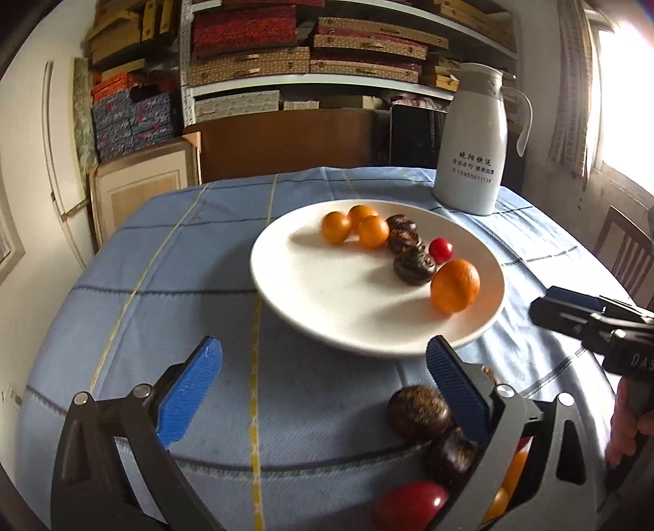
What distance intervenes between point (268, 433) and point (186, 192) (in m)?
0.521

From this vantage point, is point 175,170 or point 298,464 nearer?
point 298,464

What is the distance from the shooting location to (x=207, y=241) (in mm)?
320

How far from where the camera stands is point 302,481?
0.353 feet

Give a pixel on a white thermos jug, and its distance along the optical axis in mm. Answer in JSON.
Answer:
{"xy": [469, 143], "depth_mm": 349}

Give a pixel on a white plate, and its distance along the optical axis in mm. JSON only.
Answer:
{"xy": [327, 311], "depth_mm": 210}

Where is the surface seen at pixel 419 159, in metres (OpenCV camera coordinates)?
(0.453, -0.519, 1.056)

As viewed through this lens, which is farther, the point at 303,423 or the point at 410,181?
the point at 410,181

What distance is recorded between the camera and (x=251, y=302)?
22.8 centimetres

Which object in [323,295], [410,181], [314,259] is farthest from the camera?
[410,181]

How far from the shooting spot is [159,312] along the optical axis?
0.693 ft

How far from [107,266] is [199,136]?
0.874 meters

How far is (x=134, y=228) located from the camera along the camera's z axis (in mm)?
353

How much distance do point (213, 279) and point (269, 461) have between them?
194 millimetres

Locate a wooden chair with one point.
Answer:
(622, 252)

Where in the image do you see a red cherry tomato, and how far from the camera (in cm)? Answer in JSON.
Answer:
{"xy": [440, 249], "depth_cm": 25.2}

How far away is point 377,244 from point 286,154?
922mm

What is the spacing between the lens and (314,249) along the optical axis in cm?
28.2

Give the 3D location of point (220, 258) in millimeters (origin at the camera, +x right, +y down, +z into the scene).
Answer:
(-124, -13, 286)

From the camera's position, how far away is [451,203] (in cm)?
42.7

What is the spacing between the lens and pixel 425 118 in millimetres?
953
